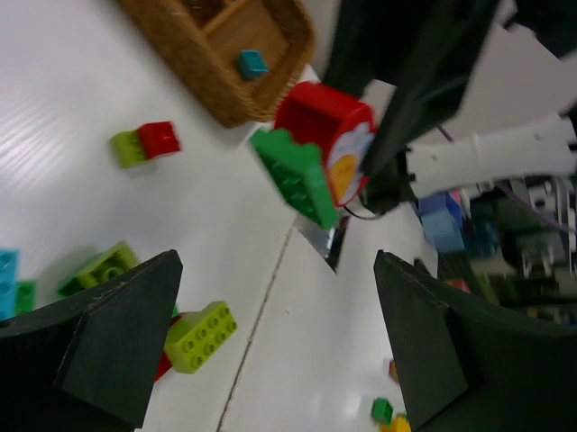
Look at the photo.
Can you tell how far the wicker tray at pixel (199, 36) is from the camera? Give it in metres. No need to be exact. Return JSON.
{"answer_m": 0.37}
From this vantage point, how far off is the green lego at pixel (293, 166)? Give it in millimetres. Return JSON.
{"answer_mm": 137}
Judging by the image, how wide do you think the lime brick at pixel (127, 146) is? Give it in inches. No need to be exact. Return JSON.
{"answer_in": 1}
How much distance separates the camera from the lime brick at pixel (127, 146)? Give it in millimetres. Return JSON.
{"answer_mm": 329}
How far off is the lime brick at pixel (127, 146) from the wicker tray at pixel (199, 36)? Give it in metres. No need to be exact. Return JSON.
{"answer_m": 0.14}
